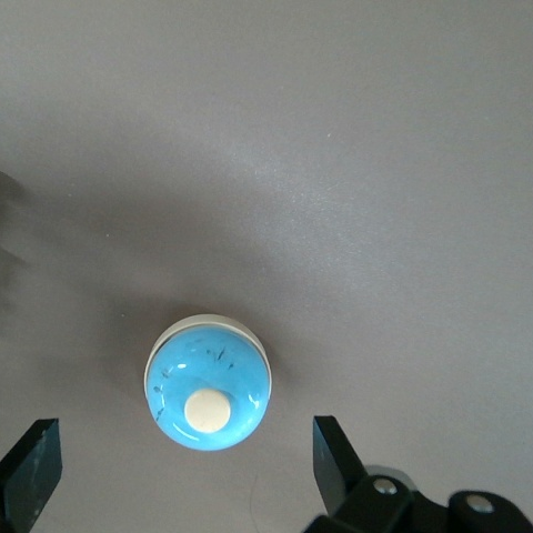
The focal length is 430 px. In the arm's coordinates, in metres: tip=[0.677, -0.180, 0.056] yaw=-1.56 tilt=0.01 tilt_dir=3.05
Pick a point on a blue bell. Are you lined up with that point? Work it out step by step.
Blue bell: at (209, 383)
Where the gripper would land: (189, 401)
Gap right in the picture ≈ 0.009 m
Gap up in the picture ≈ 0.007 m
Picture right, in the arm's axes = (cos(yaw), sin(yaw)) = (cos(-1.56), sin(-1.56)) = (0.011, -1.000)
Picture up, in the arm's axes = (-sin(yaw), cos(yaw)) = (1.000, 0.011)
Move = gap right × picture right + gap up × picture up = 0.009 × (0.011, -1.000) + 0.007 × (1.000, 0.011) = (0.007, -0.009) m
New position = tip + move = (0.677, -0.180) + (0.007, -0.009) = (0.684, -0.189) m
Distance to move = √(0.007² + (-0.009)²) = 0.011 m
Lined up (within 0.02 m)? 0.011 < 0.02, so yes
